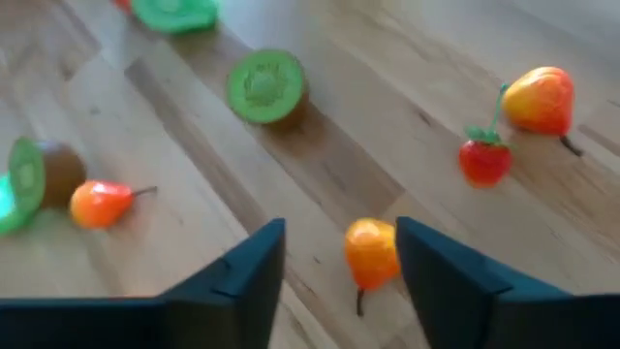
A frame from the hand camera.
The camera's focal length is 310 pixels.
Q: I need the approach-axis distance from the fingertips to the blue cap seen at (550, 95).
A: not found
